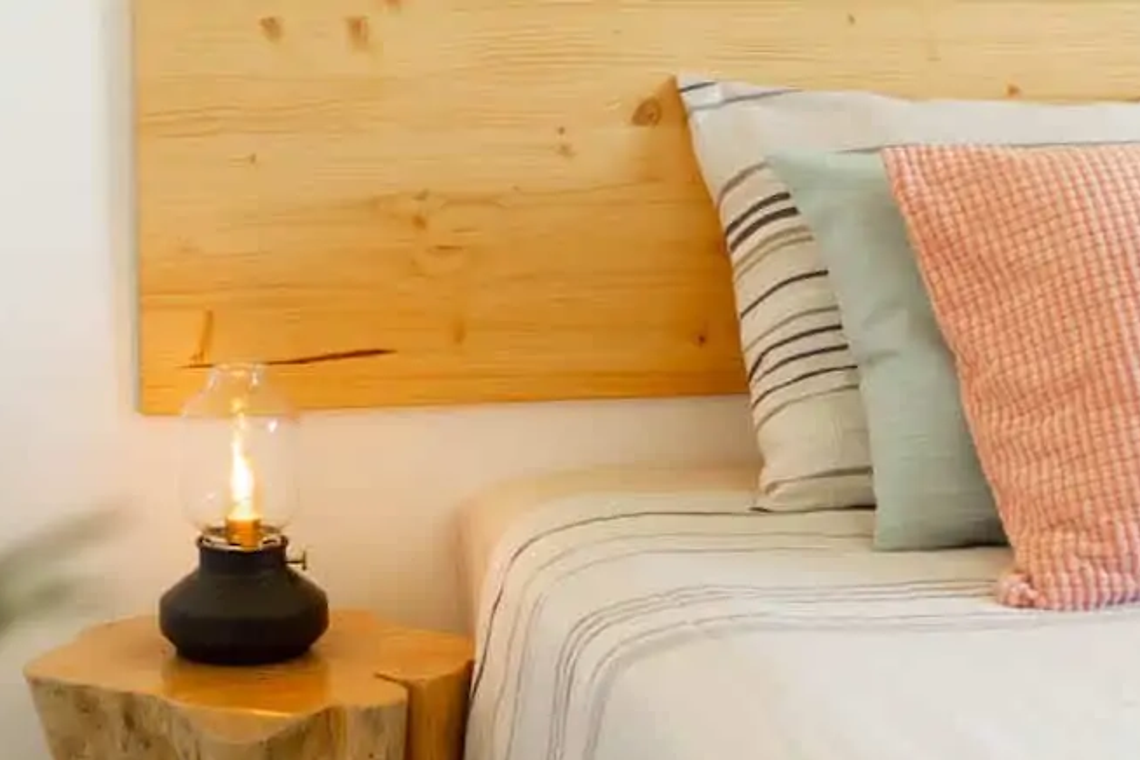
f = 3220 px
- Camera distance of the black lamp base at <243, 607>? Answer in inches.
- ~108 in
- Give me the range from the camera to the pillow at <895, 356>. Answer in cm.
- ~276 cm
